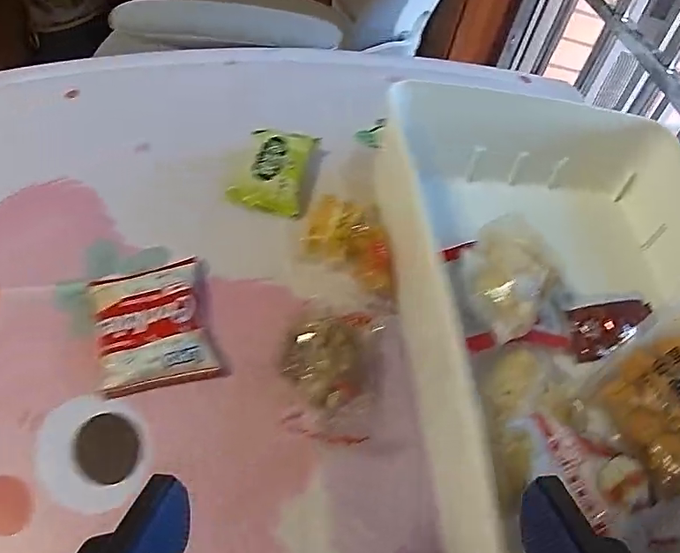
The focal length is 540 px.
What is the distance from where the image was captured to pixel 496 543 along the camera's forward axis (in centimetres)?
18.2

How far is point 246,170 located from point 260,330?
0.119 meters

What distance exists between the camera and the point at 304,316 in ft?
1.091

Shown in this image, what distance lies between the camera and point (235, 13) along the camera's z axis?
19.68 inches

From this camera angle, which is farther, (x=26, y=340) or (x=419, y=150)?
(x=419, y=150)

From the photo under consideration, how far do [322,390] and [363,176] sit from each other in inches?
7.43

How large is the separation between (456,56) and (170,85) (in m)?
0.643

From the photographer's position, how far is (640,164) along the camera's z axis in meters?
0.405

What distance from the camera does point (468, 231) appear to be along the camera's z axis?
15.31 inches

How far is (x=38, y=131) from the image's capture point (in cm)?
40.1

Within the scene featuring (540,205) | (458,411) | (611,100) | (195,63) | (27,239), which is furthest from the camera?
(611,100)

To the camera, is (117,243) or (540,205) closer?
(117,243)

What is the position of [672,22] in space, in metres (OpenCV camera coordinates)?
(0.393, -0.321, 0.514)

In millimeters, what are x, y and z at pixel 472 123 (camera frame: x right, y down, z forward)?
(94, -112, 373)

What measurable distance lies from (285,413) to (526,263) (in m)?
0.162

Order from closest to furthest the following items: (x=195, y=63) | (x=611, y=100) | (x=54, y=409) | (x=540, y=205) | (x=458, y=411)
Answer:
(x=458, y=411) < (x=54, y=409) < (x=540, y=205) < (x=195, y=63) < (x=611, y=100)

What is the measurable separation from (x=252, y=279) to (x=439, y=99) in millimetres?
174

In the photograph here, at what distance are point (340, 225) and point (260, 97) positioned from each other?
0.170 meters

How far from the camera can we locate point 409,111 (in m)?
0.359

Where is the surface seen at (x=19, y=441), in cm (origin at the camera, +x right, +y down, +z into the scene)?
(-18.4, 8.9, 26.1)

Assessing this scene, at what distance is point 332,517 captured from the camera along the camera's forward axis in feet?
0.867

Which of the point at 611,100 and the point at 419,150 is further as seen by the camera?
the point at 611,100

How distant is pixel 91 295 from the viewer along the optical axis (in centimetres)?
31.8
